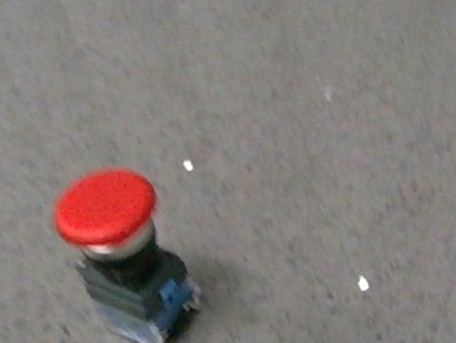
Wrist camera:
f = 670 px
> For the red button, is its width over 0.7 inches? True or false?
True
